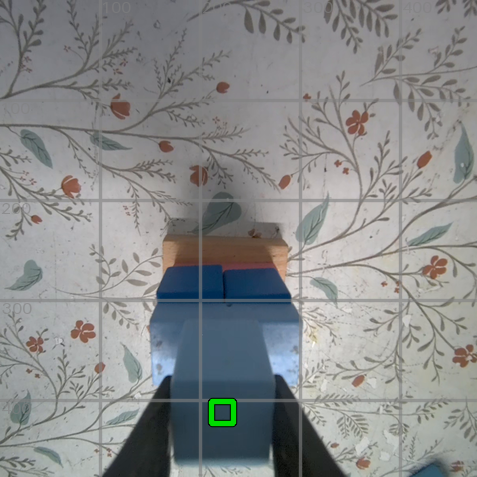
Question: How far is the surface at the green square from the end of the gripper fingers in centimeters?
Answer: Around 1.8 cm

